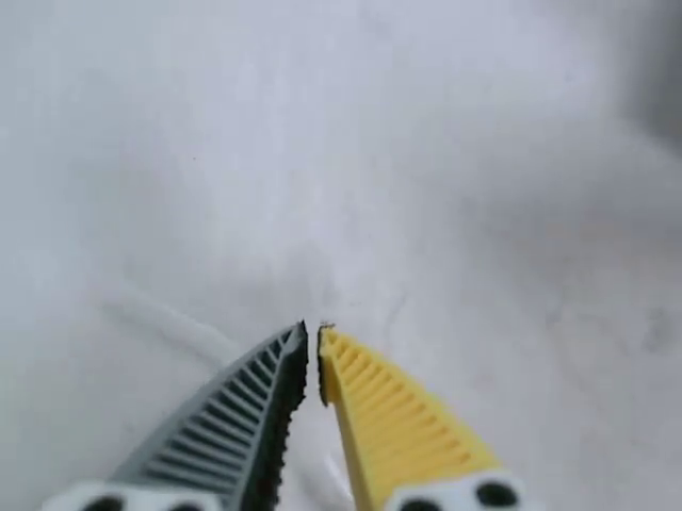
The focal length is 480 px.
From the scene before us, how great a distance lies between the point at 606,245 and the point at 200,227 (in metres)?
0.140

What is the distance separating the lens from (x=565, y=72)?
0.177 m

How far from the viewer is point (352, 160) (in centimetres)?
17.8

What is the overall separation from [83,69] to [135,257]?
91 millimetres

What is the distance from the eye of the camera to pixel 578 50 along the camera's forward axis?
17.9cm

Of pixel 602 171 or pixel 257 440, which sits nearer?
pixel 257 440

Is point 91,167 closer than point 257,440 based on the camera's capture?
No

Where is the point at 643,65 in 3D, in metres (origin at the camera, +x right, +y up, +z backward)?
(0.108, 0.070, -0.173)

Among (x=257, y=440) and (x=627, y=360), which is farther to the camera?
(x=627, y=360)

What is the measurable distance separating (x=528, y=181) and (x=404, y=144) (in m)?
0.045

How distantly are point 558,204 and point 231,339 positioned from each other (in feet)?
0.394

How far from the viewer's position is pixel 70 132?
198 millimetres

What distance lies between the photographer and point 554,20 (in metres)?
0.184

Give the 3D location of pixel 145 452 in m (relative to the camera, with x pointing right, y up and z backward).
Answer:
(-0.034, -0.034, -0.084)

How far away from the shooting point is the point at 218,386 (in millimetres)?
101

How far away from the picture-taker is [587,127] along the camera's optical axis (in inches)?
6.68

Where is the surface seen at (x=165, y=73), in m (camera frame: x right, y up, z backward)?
(-0.073, 0.076, -0.199)

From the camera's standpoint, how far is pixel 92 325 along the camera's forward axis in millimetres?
173

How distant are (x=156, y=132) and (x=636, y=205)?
0.178 metres

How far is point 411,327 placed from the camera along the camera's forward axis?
0.516ft

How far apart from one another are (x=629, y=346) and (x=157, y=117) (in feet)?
0.619
